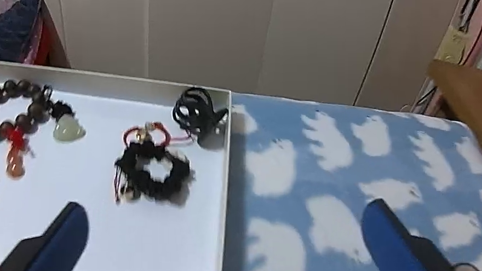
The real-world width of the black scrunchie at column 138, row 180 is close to 0.062 m.
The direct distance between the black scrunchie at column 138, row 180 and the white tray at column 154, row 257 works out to 0.069 m.
